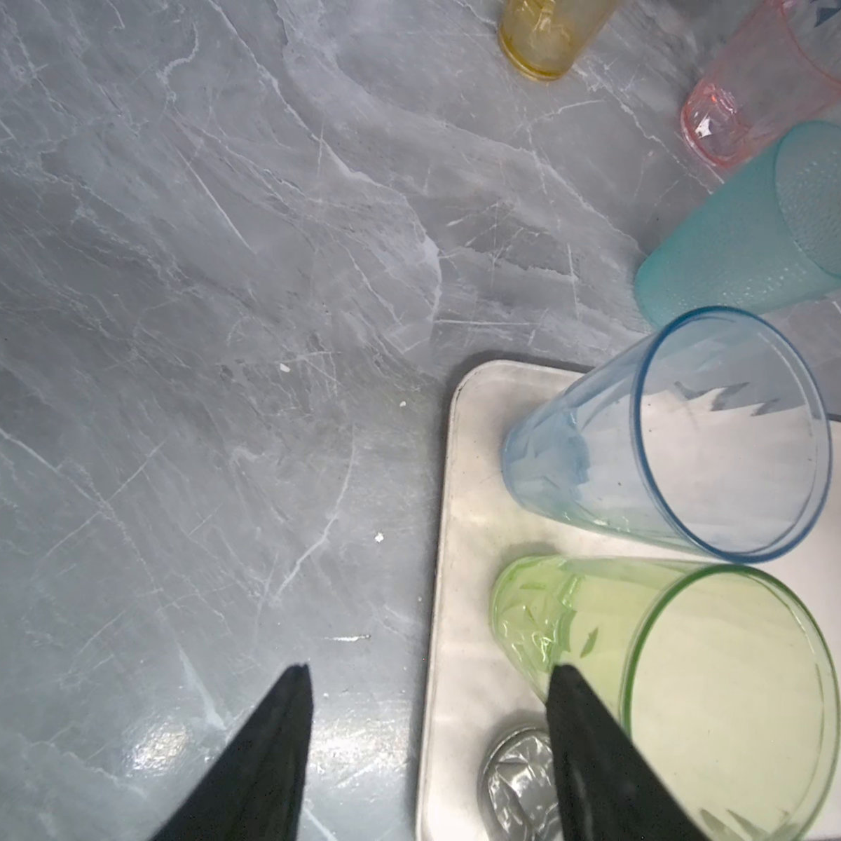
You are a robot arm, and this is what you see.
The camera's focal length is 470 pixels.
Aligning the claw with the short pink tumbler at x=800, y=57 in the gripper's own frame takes 22.3 cm right and 14.5 cm up.
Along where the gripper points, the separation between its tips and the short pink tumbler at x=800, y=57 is 27.9 cm.
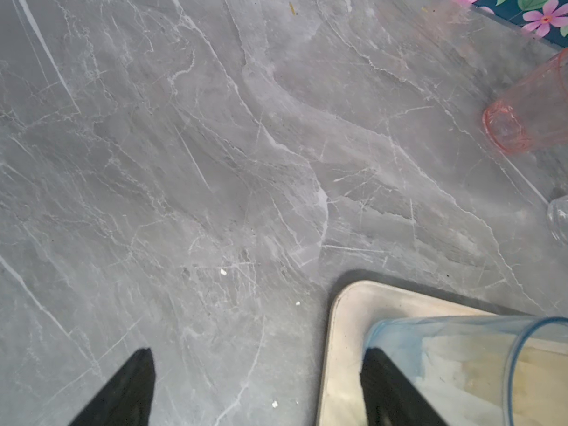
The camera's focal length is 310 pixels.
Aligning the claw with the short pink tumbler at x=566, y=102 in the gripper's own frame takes 28.6 cm right and 2.4 cm up.
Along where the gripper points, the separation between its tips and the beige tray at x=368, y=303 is 14.8 cm.
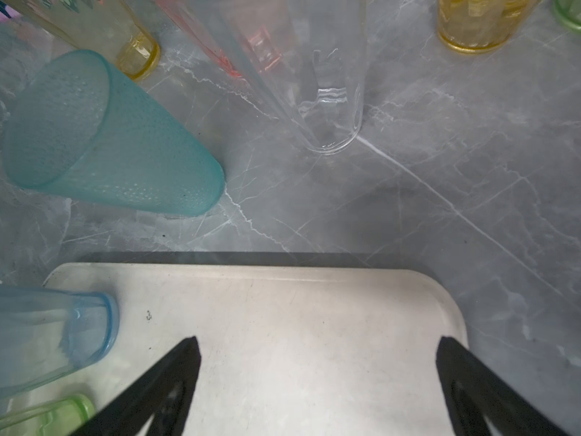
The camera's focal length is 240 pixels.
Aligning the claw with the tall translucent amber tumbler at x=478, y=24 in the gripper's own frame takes 12.1 cm right and 12.1 cm up.
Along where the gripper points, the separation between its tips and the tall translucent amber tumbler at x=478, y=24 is 15.4 cm.
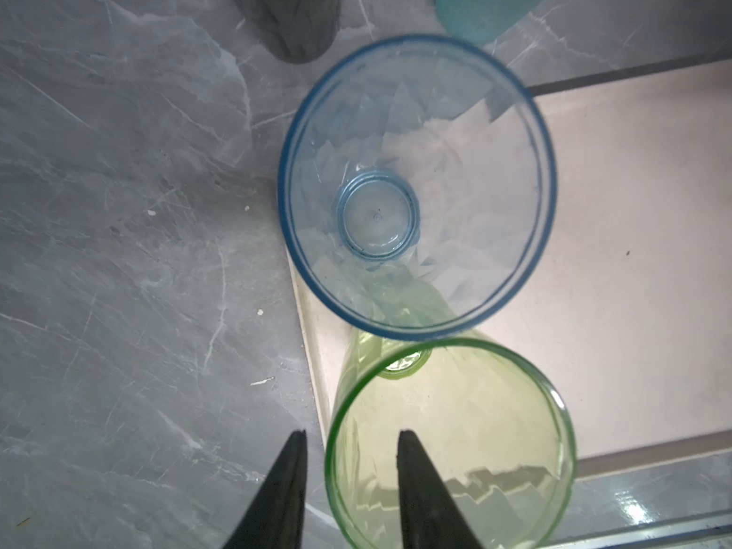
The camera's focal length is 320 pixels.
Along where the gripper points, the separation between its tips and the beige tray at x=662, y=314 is 14.0 cm.
